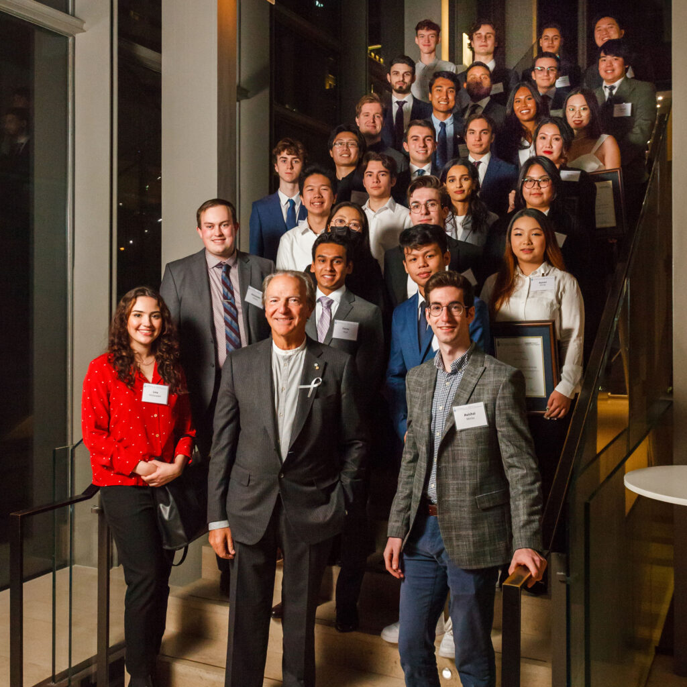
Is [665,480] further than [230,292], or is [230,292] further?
[230,292]

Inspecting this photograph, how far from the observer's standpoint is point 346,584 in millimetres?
3129

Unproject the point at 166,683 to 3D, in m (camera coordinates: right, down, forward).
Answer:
(-0.82, 1.58, 3.36)

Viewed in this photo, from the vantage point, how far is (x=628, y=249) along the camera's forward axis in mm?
3746

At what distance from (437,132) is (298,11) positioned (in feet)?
8.65

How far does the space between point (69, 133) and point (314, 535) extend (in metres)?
3.39

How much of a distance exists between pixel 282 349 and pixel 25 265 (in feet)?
8.06

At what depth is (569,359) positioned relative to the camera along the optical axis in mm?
3273

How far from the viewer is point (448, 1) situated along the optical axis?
7488 mm

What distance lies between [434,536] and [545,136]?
2.78m

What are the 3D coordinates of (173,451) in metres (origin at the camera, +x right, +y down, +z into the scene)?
(-0.73, 0.46, 3.07)

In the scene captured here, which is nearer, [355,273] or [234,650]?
[234,650]

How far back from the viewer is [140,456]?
2936mm

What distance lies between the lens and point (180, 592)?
3613 mm

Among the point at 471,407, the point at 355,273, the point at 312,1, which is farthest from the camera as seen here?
the point at 312,1

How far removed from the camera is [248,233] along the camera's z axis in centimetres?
586

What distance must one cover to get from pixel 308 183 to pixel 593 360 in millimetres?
1771

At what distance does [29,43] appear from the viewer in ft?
14.5

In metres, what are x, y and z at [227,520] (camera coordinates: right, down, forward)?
(-0.44, 0.68, 2.76)

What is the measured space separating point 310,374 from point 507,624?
4.02 feet

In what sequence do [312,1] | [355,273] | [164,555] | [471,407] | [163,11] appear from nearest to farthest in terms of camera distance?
[471,407], [164,555], [355,273], [163,11], [312,1]

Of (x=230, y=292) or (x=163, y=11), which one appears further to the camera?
(x=163, y=11)

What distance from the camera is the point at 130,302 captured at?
9.84ft
